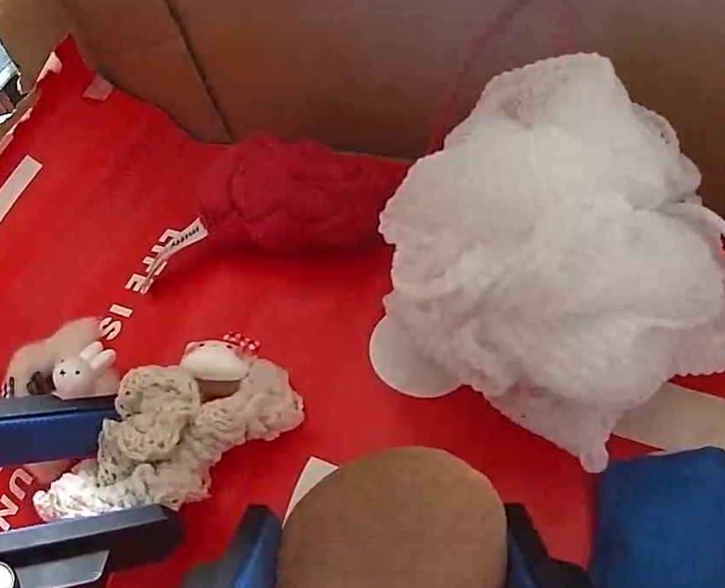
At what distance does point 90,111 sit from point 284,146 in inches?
4.93

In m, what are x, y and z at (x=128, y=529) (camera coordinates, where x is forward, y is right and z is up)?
(0.101, -0.053, -0.051)

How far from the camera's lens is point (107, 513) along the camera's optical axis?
4.04 inches

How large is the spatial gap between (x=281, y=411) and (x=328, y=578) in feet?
0.164

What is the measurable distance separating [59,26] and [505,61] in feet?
0.660

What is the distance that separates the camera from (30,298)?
0.646 ft

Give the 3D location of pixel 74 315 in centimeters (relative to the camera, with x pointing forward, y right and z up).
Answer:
(19.7, -11.9, -0.5)

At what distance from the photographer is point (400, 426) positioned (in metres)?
0.139

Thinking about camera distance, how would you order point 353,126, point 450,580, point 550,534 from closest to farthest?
point 450,580 → point 550,534 → point 353,126

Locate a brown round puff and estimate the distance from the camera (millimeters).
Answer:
(391, 578), 92 millimeters

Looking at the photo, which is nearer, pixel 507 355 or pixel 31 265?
pixel 507 355

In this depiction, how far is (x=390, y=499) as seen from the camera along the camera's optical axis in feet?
0.351

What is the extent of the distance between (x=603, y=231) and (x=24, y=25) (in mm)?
250

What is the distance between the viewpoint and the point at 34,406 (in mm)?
121

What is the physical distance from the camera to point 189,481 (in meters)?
0.124

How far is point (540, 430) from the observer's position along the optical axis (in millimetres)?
111

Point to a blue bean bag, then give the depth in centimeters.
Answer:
(684, 544), 9.4 centimeters

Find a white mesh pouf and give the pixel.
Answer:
[555,269]

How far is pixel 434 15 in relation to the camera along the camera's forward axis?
0.144 metres

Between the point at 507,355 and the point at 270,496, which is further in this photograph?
the point at 270,496
